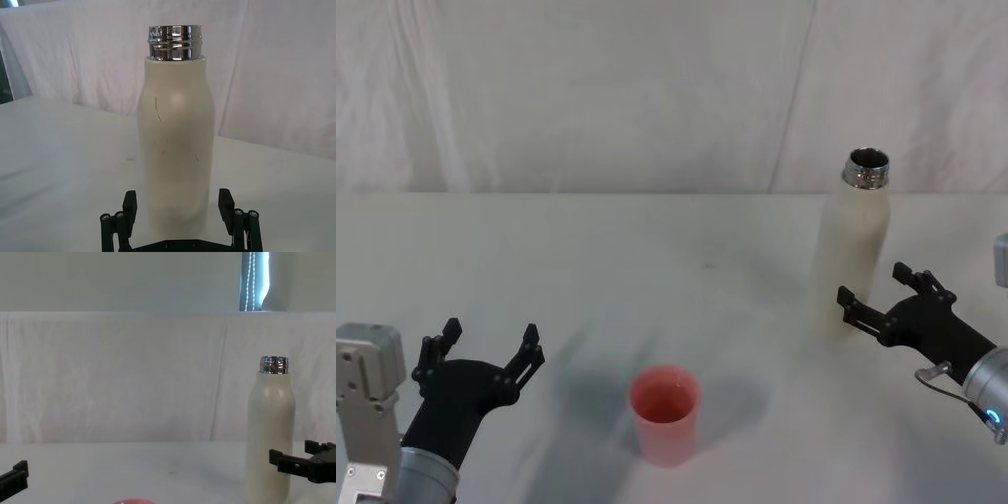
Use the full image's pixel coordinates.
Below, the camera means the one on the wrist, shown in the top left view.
**Tell me how far into the scene the spot at pixel (327, 138) sits, measured from the camera. Give it in centimeters.**
42.4 centimeters

**Tell me how far into the scene the spot at pixel (66, 197) sits, measured from the camera. Give it in centimeters.**
31.2 centimeters

**Tell me how far into the scene the spot at pixel (166, 56) sits, measured from the camera. Give it in centimeters.**
11.8 centimeters

**Tell me how far into the scene the spot at pixel (20, 21) sits, measured from the camera. Give it in centimeters.**
74.0 centimeters

**Tell me how far into the scene the spot at pixel (75, 18) sits, measured from the camera. Give it in centimeters.**
62.1 centimeters

**Tell me how far into the scene the spot at pixel (66, 59) sits, measured from the camera. Give it in centimeters.**
71.1 centimeters

